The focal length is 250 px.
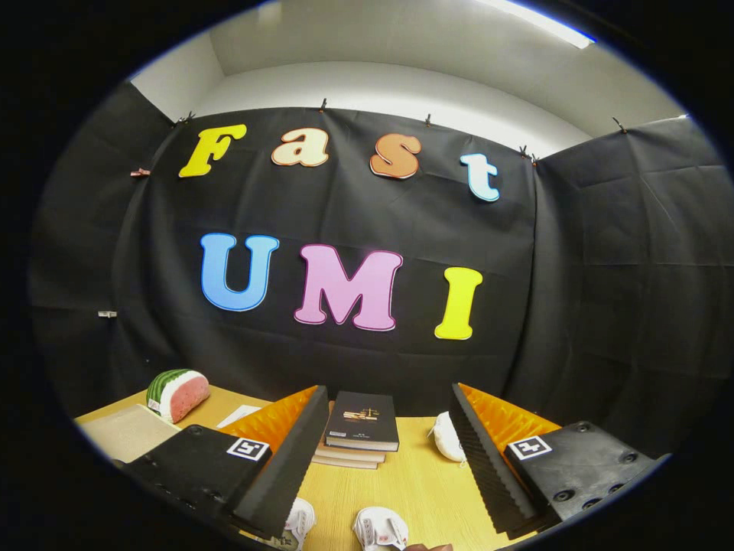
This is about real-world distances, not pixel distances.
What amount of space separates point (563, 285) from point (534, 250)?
0.797 ft

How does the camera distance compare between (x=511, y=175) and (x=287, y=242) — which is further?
(x=511, y=175)

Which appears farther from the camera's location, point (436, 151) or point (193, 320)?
point (436, 151)

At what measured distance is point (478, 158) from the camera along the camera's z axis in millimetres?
949

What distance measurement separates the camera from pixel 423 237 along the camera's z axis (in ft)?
2.928

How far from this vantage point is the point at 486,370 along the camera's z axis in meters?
0.878

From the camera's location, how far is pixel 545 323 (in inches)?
33.01

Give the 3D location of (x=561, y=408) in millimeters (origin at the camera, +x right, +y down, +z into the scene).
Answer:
(725, 581, 604)

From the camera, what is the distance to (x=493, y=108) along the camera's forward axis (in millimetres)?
1044

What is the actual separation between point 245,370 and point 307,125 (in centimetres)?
115.3

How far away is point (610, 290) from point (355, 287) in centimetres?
93.9

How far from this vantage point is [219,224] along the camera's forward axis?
0.831 meters

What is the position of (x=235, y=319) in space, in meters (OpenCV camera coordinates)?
(-0.485, 0.176, 0.815)

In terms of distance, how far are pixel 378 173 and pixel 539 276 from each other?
85.3cm

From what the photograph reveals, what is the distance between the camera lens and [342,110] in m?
0.889

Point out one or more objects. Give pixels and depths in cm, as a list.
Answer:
- small square black-and-white marker [248, 449]: 6.0 cm

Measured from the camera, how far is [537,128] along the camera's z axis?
1.058 meters

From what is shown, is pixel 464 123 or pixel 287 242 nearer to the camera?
pixel 287 242
